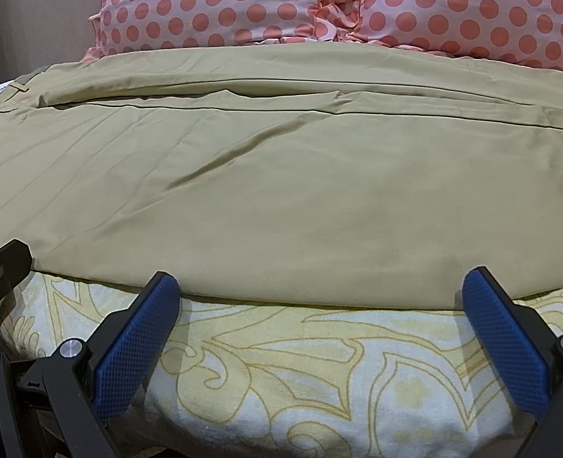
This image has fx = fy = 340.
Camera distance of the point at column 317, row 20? About 16.3in
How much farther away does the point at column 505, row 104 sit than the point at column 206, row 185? About 2.0in
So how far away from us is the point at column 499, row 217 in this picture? About 5.2in
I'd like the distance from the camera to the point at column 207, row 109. About 9.9in
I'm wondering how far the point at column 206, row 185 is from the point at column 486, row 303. About 5.5in
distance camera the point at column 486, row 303 About 3.4in
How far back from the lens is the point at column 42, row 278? About 5.1in
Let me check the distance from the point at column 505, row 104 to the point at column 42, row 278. About 13.2in
